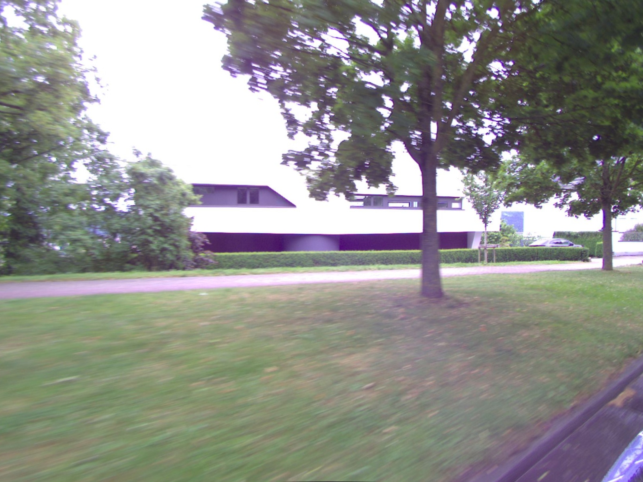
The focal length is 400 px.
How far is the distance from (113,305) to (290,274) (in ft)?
22.0

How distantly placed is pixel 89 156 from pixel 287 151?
1292cm

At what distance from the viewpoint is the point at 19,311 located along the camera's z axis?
231 inches

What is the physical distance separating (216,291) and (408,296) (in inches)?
150

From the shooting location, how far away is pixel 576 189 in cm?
1454

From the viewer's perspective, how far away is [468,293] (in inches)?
289

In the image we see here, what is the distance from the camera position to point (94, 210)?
48.9 feet

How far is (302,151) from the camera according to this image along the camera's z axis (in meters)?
6.46

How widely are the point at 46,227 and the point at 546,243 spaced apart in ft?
101

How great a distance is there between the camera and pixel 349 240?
36.9 m

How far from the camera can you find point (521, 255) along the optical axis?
25756 mm

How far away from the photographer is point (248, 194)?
1120 inches

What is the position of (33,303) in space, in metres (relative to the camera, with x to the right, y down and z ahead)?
(-4.65, 0.96, 6.56)

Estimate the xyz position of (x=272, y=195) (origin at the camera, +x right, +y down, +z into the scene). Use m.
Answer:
(-3.49, -3.19, 28.72)

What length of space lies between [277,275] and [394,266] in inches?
219

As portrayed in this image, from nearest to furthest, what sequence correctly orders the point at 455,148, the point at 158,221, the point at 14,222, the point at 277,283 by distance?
the point at 455,148
the point at 277,283
the point at 158,221
the point at 14,222

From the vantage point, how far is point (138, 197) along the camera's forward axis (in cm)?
1692

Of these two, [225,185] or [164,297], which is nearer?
[164,297]

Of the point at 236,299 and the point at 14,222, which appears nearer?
the point at 236,299

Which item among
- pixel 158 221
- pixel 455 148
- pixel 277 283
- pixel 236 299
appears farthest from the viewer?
pixel 158 221

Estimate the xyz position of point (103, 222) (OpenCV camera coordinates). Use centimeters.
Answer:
(-830, -67, 1537)

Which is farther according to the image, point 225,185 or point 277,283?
point 225,185

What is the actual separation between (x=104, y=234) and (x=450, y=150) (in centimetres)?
1424
